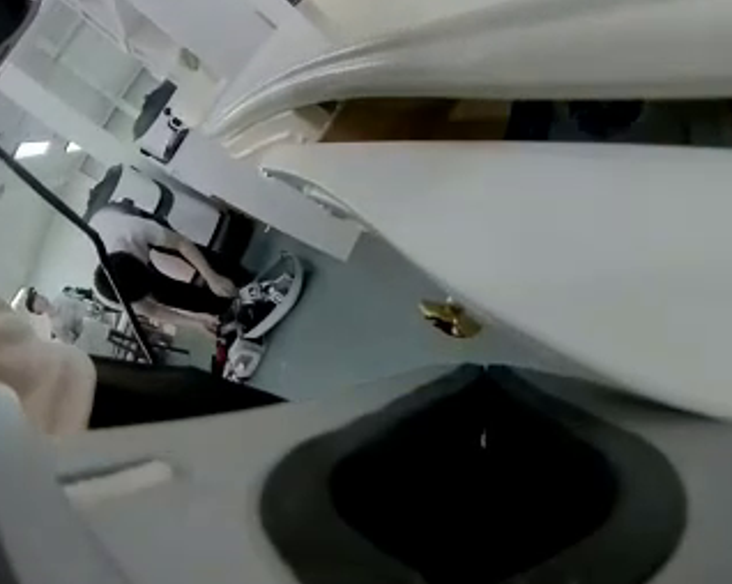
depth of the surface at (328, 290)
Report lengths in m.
1.61 m
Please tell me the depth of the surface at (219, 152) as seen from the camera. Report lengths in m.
1.24 m
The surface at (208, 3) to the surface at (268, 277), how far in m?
1.32 m
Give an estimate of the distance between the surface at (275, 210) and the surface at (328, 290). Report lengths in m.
0.42 m
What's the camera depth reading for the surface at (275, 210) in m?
1.41 m
